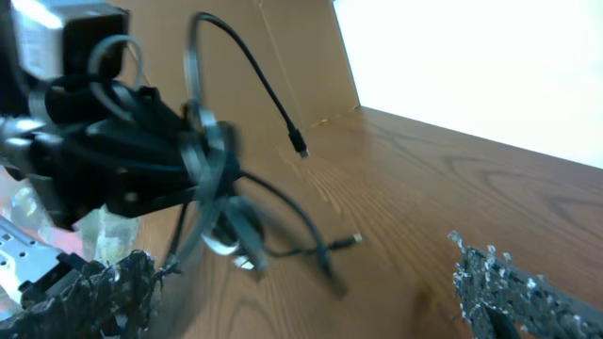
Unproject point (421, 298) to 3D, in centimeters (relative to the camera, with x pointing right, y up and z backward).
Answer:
(15.1, -16.1, -37.3)

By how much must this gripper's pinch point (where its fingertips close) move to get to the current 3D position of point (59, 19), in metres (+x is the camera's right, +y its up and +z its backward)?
(-0.110, 0.103, -0.045)

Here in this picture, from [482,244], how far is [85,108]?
46.2 cm

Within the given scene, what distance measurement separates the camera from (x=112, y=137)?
0.165 metres

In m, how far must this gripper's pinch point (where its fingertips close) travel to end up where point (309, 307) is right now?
0.359

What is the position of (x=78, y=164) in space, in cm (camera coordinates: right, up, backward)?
(-12.3, 0.2, -16.9)

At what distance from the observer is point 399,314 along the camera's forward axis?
1.199 ft

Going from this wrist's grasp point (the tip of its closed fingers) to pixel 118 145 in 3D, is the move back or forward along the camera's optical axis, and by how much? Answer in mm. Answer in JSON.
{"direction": "forward", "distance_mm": 72}

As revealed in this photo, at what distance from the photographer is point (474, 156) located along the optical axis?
59.1cm

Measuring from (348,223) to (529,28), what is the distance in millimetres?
418

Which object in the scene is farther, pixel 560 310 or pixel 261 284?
pixel 261 284

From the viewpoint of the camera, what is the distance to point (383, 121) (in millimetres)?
893

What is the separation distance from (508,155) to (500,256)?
25.3 centimetres

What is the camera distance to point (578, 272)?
0.336 metres

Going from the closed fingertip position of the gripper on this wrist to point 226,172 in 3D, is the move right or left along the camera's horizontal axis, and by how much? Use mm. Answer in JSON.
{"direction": "left", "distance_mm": 41}

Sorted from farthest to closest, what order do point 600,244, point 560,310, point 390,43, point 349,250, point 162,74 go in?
point 162,74 → point 390,43 → point 349,250 → point 600,244 → point 560,310

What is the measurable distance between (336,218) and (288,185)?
212 mm

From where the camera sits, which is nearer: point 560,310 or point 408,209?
point 560,310

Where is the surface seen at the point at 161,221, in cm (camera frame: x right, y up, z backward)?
(-36.7, -14.4, -81.5)

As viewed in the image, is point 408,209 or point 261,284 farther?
point 408,209

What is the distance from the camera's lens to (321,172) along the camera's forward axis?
2.453ft

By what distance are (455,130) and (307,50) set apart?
522 millimetres

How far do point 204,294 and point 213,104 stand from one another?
1.971 feet

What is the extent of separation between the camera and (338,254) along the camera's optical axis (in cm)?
48.7

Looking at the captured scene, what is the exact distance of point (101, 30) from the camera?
0.524 ft

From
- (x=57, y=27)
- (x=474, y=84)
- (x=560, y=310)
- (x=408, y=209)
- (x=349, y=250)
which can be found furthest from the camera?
(x=474, y=84)

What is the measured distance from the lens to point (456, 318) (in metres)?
0.338
